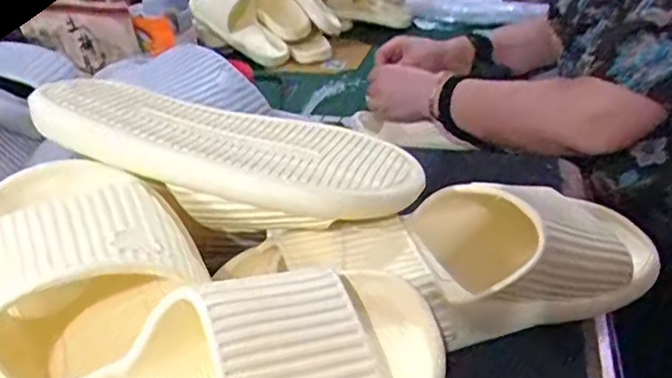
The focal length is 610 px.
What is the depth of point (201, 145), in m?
0.36
